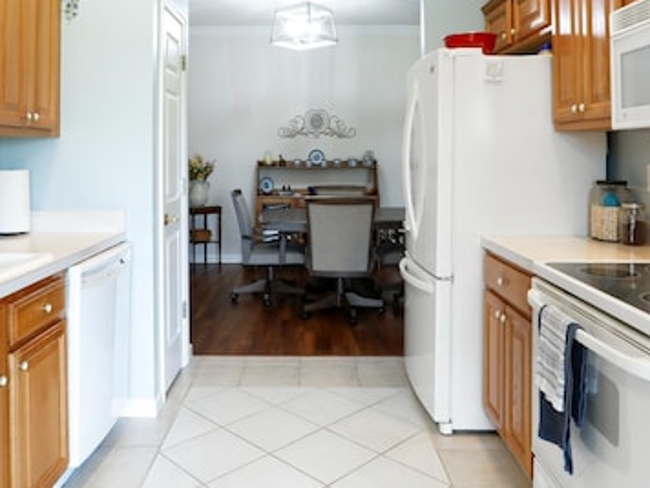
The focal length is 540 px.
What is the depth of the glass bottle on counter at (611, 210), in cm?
222.9
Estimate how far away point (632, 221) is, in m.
2.141
